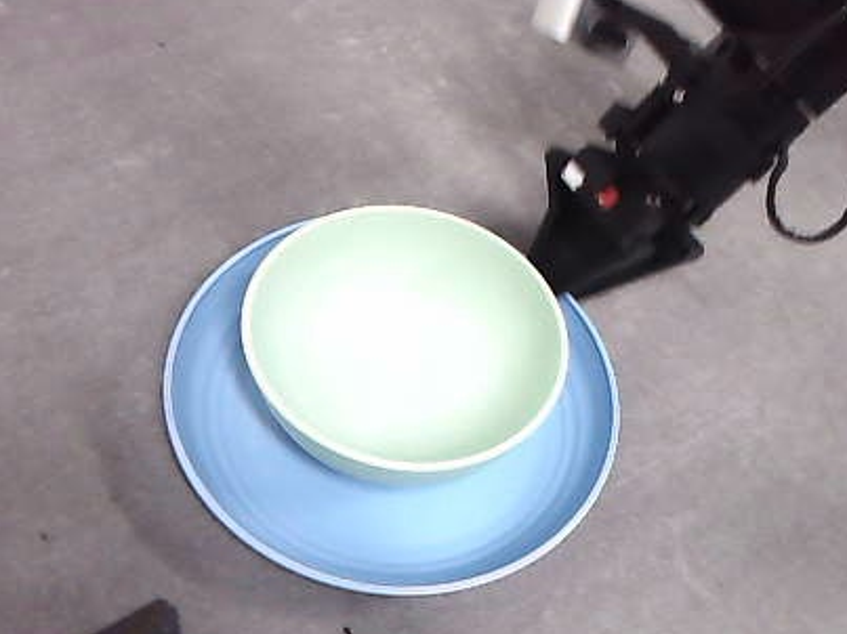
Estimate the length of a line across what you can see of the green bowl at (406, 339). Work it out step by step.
Physical size ≈ 13.7 cm
Opposite edges: (255, 378), (555, 303)
Size in pixels = √((555 − 255)² + (378 − 303)²) = 309 px
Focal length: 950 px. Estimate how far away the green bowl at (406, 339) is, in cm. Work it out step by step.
Depth = focal length × physical size ÷ size in pixels = 950 × 13.7 ÷ 309 = 42.1 cm
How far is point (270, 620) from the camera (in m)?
0.382
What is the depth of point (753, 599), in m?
0.437
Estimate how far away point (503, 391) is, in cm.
43.8
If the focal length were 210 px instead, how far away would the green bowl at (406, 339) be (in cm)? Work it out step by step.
Depth = focal length × physical size ÷ size in pixels = 210 × 13.7 ÷ 309 = 9.3 cm
